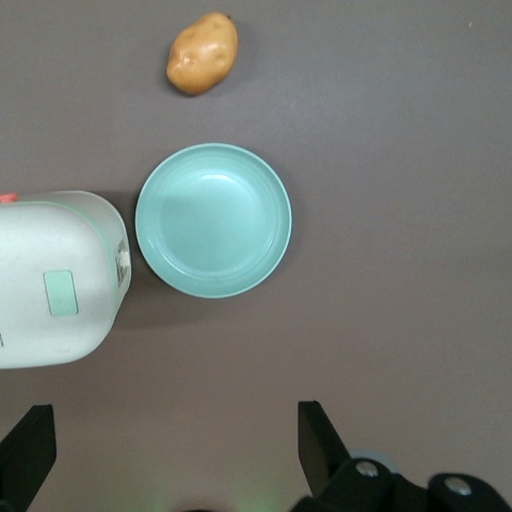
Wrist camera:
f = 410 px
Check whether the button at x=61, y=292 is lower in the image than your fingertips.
No.
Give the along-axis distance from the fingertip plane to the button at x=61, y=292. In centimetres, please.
22.4cm or so.
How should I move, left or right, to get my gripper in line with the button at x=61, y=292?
Left!
